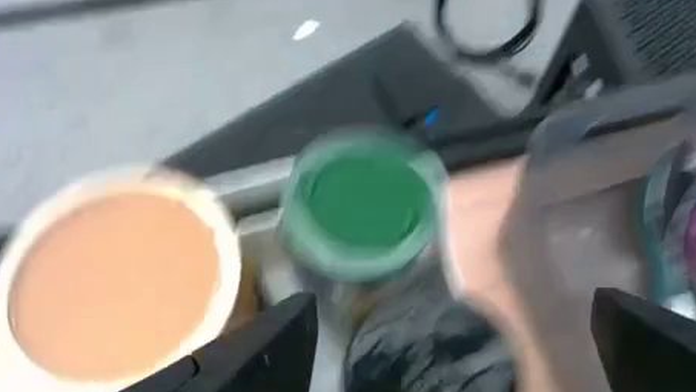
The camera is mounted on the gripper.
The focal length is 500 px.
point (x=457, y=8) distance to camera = 54.9 inches
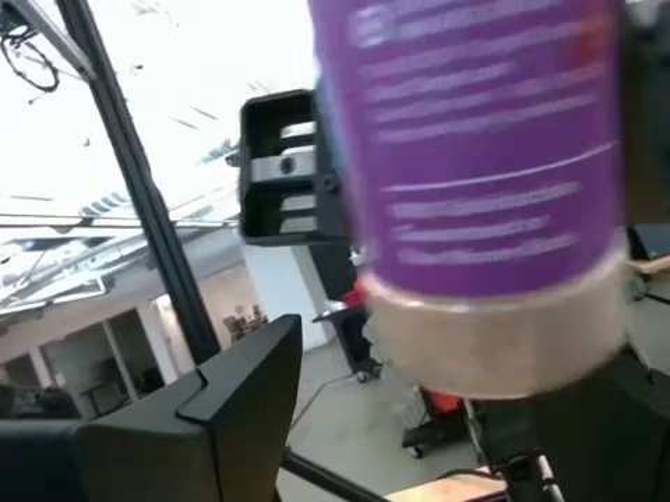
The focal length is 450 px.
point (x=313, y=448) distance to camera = 133.5 inches
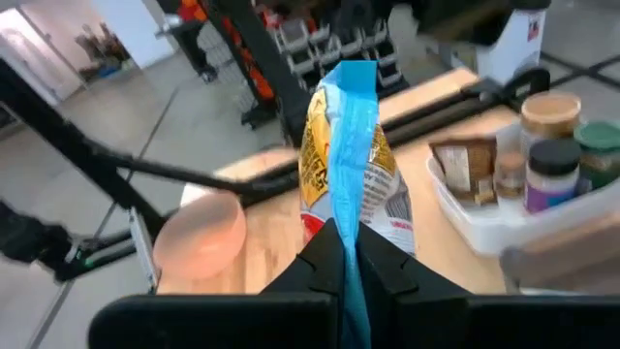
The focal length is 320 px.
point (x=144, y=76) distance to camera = 200.2 inches
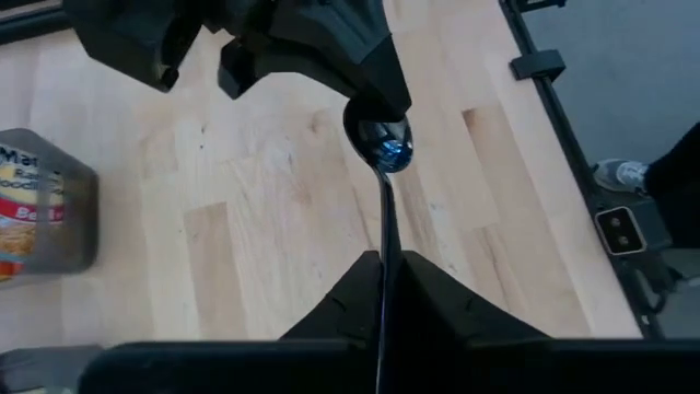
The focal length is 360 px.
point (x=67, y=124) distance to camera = 16.7 inches
